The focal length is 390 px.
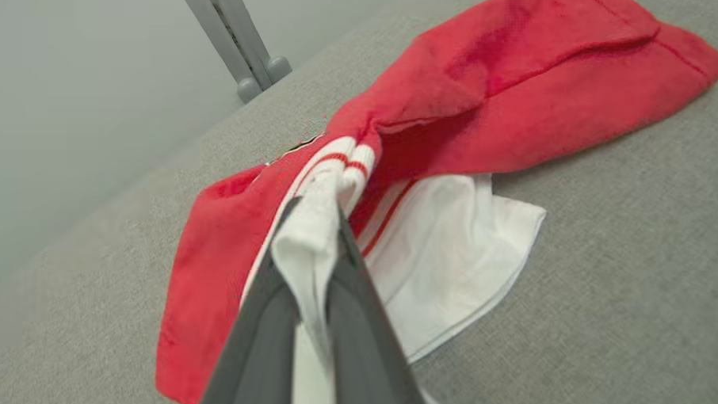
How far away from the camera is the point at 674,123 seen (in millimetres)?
246

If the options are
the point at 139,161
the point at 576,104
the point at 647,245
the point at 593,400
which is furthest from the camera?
the point at 139,161

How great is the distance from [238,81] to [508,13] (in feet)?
1.657

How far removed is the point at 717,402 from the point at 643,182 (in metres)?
0.109

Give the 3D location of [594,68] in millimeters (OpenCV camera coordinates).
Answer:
(142, -81, 249)

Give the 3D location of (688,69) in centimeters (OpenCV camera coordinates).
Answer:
(19.3, -7.8, 24.5)

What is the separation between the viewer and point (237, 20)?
59.3cm

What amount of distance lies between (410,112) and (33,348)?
32.7 centimetres

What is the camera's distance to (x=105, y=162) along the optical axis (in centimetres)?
57.4

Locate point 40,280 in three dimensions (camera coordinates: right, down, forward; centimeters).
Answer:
(-28.7, 7.2, 30.9)

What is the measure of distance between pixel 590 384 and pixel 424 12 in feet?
1.106

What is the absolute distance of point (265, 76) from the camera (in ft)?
2.244

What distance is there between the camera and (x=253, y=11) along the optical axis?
23.61 inches

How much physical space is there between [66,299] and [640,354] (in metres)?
0.377

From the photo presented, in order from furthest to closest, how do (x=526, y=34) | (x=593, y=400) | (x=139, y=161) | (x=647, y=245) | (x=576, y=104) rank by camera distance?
(x=139, y=161)
(x=526, y=34)
(x=576, y=104)
(x=647, y=245)
(x=593, y=400)

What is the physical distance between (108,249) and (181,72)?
374 millimetres

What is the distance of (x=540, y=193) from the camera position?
0.782ft

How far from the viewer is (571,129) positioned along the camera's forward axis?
0.776 ft

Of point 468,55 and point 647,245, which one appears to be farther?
point 468,55

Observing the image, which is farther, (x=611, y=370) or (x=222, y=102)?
(x=222, y=102)

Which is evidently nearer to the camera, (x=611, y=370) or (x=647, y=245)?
(x=611, y=370)

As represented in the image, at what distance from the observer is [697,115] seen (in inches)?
9.65

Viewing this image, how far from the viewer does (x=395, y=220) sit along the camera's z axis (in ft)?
0.734
